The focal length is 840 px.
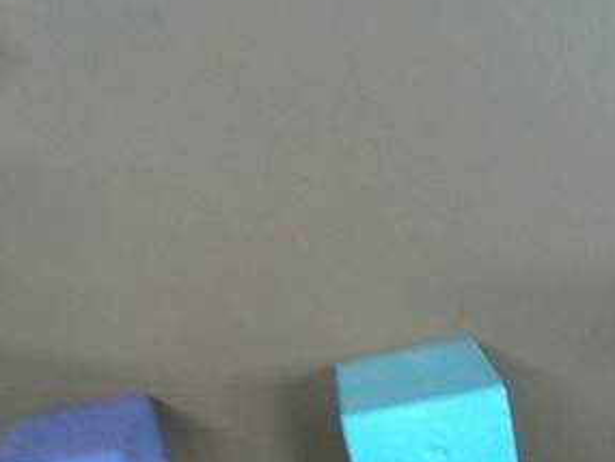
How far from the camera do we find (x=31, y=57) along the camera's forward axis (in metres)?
0.333

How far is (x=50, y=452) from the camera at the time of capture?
0.310 meters

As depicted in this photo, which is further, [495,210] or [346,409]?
[495,210]

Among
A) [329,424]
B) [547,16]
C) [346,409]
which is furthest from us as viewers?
[329,424]

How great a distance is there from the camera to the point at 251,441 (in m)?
0.358

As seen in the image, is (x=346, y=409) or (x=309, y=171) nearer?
(x=346, y=409)

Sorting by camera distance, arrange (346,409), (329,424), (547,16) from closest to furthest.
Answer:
(346,409)
(547,16)
(329,424)

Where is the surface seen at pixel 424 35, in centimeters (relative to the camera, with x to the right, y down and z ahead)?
(4.5, -7.4, 33.0)

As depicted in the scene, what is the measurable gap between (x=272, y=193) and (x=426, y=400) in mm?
105

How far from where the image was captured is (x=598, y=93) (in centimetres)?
33.2

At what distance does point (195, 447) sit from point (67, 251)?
100 millimetres

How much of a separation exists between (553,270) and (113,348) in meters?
0.187

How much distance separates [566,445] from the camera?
35.6 cm

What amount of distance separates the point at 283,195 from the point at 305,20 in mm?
67

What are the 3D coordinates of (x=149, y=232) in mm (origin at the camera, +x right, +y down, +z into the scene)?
(-64, 1, 343)

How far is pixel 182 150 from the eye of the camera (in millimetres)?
338

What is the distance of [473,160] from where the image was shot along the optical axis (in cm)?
33.7

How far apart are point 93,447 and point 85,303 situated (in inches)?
2.65

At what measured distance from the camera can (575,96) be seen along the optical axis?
1.091ft

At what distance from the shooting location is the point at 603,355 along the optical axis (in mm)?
349

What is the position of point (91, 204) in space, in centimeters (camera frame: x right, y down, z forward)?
(-8.7, -1.0, 34.2)

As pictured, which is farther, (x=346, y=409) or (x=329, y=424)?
(x=329, y=424)
